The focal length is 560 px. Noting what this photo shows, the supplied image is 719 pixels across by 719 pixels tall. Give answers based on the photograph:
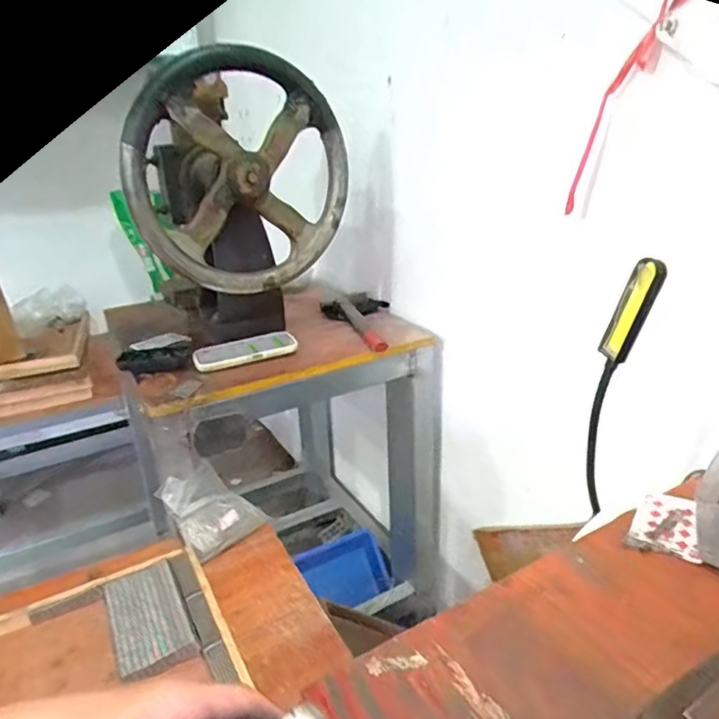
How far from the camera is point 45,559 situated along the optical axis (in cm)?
138.9

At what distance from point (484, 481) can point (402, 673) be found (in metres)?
0.794

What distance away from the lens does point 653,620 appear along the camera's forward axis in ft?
1.351

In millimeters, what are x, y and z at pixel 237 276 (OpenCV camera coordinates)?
(-210, -143, 955)

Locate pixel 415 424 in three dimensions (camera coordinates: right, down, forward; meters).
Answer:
(0.108, 0.125, 1.066)

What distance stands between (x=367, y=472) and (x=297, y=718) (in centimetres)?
126.8

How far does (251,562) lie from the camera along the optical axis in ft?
2.644

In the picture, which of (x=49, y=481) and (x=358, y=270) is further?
(x=49, y=481)

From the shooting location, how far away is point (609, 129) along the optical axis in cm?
62.7

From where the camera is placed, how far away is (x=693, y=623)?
1.331 ft

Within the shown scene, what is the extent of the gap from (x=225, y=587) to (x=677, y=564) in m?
0.558

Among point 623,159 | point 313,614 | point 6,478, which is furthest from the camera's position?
point 6,478

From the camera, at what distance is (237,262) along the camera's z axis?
933mm

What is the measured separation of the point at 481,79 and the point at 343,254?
53.2 cm

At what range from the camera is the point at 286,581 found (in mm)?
779

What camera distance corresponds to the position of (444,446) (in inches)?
44.69

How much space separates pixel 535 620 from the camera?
1.366 feet

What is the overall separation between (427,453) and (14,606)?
2.358 feet

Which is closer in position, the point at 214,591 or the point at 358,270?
the point at 214,591

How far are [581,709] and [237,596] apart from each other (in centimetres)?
51.1

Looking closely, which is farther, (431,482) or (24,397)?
(24,397)

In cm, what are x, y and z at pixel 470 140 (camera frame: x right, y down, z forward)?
(18.0, -35.3, 89.8)

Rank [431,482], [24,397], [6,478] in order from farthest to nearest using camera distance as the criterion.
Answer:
[6,478]
[24,397]
[431,482]
